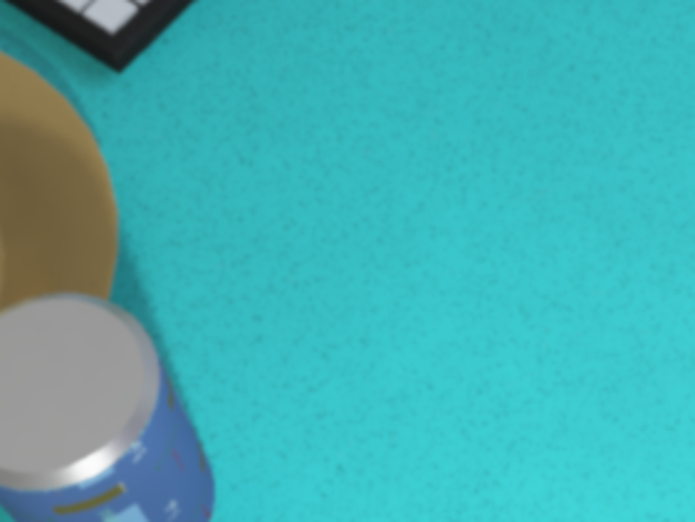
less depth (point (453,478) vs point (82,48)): point (453,478)
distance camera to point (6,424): 50.7 cm
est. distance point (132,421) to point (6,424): 3.7 cm
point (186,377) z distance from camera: 64.2 cm
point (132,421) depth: 50.4 cm
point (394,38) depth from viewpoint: 70.7 cm
